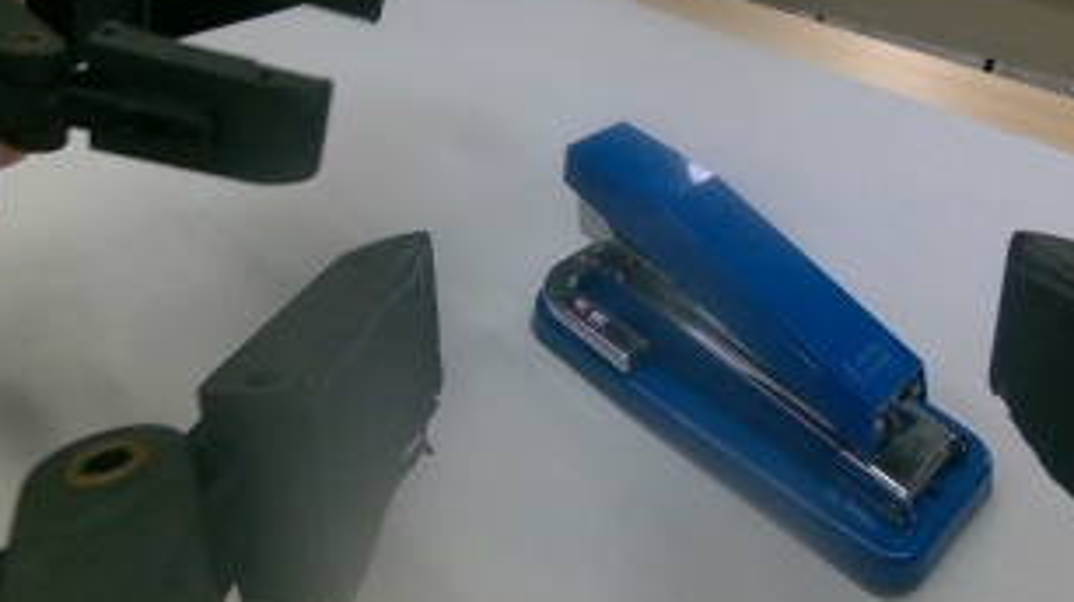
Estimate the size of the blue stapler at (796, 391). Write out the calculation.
Actual span ≈ 12.7 cm
Edges: (584, 225), (964, 523)
Span in the image = √((964 - 584)² + (523 - 225)²) = 483 px
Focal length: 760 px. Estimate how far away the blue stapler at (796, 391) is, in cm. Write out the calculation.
Distance from the camera = focal length × actual span / span in the image = 760 × 12.7 / 483 = 20.0 cm
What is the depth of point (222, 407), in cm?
6.2
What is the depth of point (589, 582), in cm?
17.1
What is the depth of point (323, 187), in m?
0.31
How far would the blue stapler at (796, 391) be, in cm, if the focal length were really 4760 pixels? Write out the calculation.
Distance from the camera = focal length × actual span / span in the image = 4760 × 12.7 / 483 = 125.2 cm
